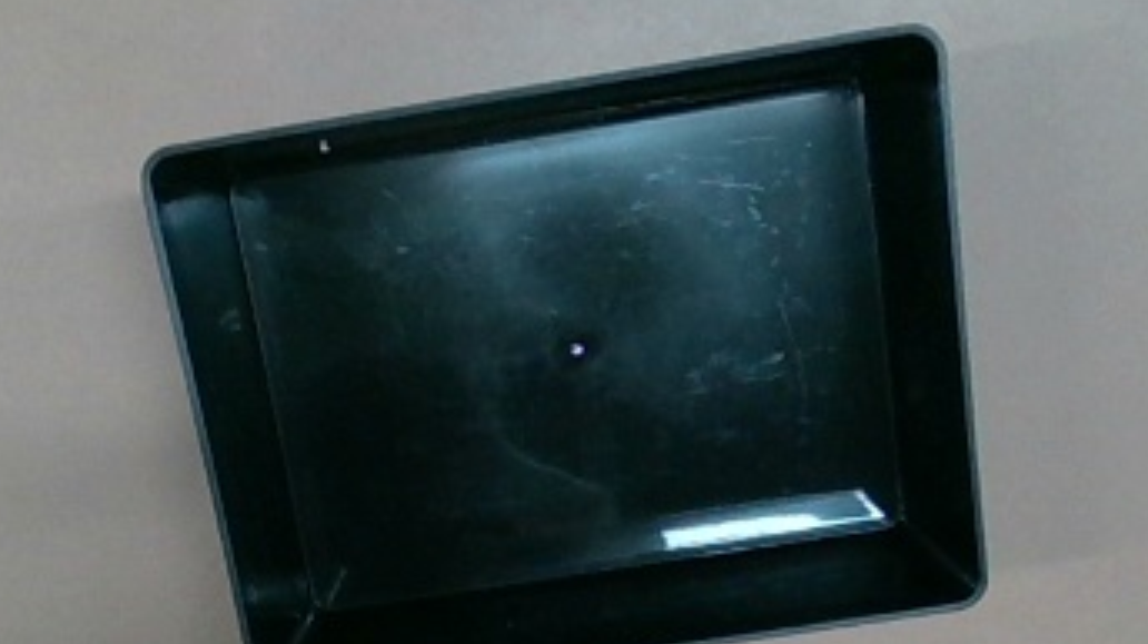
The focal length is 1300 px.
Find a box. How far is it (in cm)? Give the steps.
Position in the image: (959, 295)
Opposite edges: (199, 426), (962, 313)
Size in pixels = √((962 − 199)² + (426 − 313)²) = 771 px
Real size ≈ 33.2 cm
Depth = focal length × real size ÷ size in pixels = 1300 × 33.2 ÷ 771 = 56.0 cm
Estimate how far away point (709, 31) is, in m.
0.594
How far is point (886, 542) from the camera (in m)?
0.618
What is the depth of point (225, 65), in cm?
60.1
